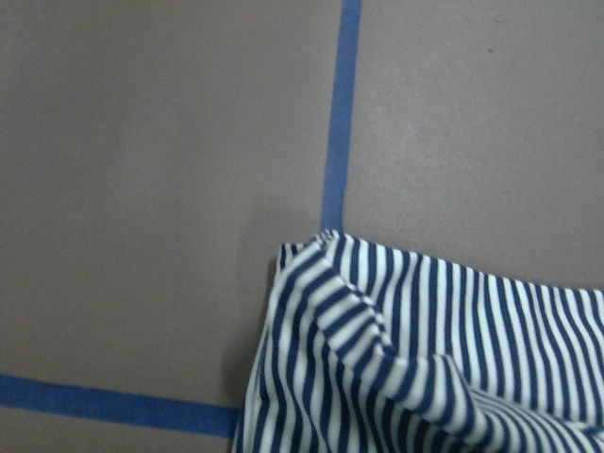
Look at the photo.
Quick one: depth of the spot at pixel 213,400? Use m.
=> Approximately 0.158 metres.
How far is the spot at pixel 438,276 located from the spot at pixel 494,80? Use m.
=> About 0.110 metres, straight-line.
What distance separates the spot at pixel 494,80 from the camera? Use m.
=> Approximately 0.220 metres.
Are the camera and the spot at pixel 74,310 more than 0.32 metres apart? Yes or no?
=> No
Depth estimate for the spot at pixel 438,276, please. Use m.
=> 0.180 metres or so.
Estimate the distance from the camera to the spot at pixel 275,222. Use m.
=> The camera is 0.182 metres from the spot at pixel 275,222.
